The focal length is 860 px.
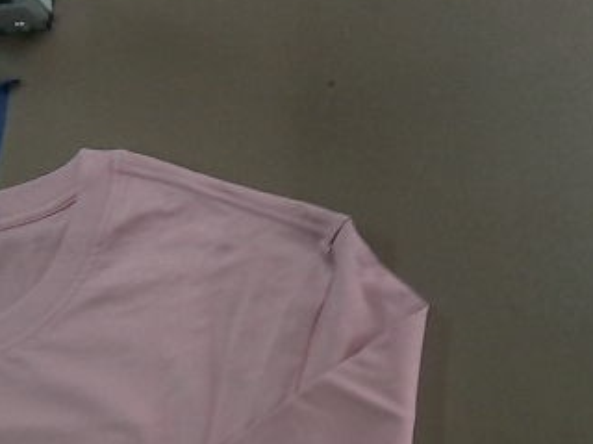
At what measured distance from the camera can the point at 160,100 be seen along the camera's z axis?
451mm

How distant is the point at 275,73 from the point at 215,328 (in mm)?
132

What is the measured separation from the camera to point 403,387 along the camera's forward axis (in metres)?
0.35

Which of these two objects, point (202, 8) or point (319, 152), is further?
point (202, 8)

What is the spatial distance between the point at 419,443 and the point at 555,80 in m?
0.17

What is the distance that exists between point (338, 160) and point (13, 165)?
17.6 centimetres

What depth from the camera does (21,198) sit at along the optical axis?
45.3cm

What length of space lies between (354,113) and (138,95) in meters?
0.12

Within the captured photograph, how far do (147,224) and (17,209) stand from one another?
0.07m

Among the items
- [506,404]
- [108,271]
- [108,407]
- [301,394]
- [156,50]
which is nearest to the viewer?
[506,404]

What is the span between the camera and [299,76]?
429 mm

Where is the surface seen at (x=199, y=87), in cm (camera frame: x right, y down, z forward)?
(-4.8, -6.7, 44.6)

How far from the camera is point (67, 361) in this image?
0.41 meters

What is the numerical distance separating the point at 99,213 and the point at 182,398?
0.351 feet

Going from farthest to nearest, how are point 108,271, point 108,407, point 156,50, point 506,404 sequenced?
point 156,50 → point 108,271 → point 108,407 → point 506,404

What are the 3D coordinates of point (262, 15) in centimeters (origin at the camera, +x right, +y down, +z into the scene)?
(-1.7, -10.5, 45.1)

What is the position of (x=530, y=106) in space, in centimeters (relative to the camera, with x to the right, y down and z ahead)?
(10.5, -5.2, 38.1)

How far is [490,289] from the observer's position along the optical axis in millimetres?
354

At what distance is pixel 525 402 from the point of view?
330 millimetres

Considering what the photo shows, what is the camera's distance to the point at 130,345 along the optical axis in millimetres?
400

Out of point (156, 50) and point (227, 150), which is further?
point (156, 50)

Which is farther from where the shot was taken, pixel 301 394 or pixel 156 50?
pixel 156 50

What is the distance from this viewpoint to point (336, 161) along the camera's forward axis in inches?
15.87
